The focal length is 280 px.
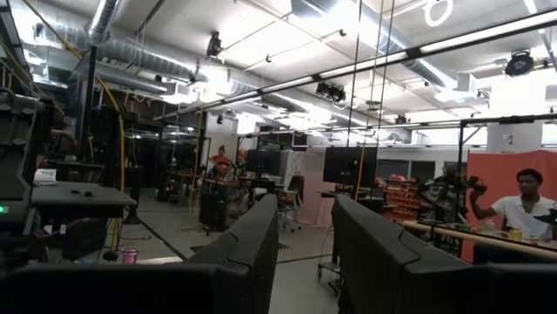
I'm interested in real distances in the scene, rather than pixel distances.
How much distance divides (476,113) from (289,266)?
399.2 centimetres

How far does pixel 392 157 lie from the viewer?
529.1cm

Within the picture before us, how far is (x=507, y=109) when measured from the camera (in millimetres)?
3914

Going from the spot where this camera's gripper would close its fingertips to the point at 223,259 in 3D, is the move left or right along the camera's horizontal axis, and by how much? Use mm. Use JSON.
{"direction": "left", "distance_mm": 23}

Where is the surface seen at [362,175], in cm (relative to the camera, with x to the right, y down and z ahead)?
(80.7, 17.0, 279.3)

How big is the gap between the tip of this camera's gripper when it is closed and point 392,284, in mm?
48

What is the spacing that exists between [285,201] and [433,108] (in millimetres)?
3299

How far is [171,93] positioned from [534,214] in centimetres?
514.0

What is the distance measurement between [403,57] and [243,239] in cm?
291.6

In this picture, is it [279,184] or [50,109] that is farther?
[279,184]

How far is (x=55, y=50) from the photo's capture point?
147.29 inches

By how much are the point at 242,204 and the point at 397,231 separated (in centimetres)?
513.5

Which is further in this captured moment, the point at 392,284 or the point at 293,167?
the point at 293,167

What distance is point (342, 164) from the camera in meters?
3.07

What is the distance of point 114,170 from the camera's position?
1.34 m

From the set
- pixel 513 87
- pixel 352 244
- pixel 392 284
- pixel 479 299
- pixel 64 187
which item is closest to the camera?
pixel 479 299

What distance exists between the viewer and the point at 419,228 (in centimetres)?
232.6

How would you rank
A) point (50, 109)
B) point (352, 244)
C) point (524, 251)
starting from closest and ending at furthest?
point (352, 244) < point (50, 109) < point (524, 251)

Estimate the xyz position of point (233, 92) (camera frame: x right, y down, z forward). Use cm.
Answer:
(-81.9, -115.7, 493.9)

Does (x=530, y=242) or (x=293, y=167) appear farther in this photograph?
(x=293, y=167)

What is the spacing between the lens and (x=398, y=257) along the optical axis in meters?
0.06

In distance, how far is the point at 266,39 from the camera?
3.93 metres

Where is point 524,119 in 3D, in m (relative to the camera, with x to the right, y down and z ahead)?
(2.429, -0.384, 2.793)

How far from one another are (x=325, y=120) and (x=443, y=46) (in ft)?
11.41

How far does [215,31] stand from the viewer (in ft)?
12.57

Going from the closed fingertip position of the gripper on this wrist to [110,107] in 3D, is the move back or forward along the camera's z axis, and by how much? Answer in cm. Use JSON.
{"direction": "forward", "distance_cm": 112.3}

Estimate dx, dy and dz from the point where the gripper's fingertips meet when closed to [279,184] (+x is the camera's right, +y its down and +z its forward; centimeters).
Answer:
(-2.6, 43.3, 484.4)
